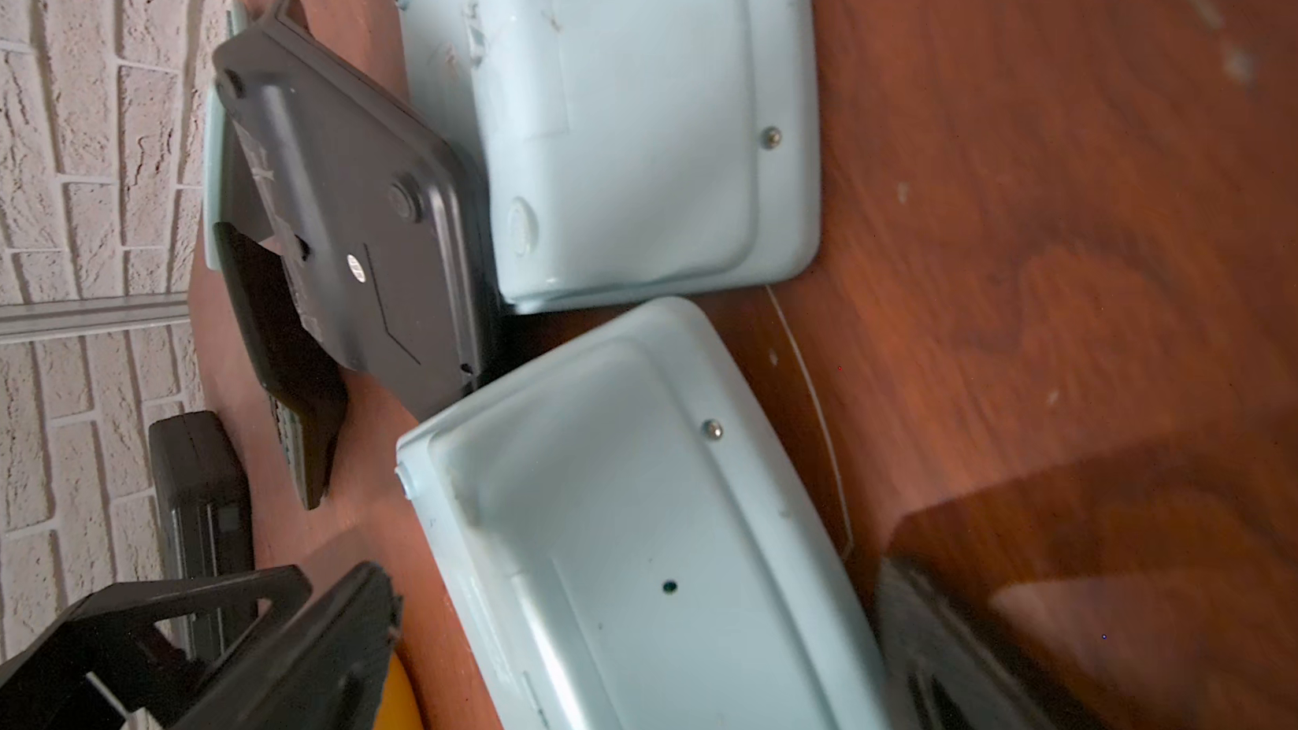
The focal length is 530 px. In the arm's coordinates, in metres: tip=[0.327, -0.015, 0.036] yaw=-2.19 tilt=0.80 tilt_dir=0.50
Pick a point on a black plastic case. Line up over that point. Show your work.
Black plastic case: at (374, 198)
Spot straight below the gripper: (642, 592)
Gap right in the image ≈ -0.083 m
Gap up in the image ≈ 0.066 m
Image right, in the arm's axes = (cos(yaw), sin(yaw)) = (cos(-2.19), sin(-2.19)) = (-0.580, -0.814)
Image up, in the arm's axes = (-sin(yaw), cos(yaw)) = (0.814, -0.580)
Move = gap right × image right + gap up × image up = -0.083 × (-0.580, -0.814) + 0.066 × (0.814, -0.580) = (0.102, 0.029) m
Goal = tip + move = (0.327, -0.015) + (0.102, 0.029) = (0.429, 0.014) m
Distance to move = √(0.102² + 0.029²) = 0.106 m
Lined up before moving (within 0.02 m)? 0.106 ≥ 0.02, so no
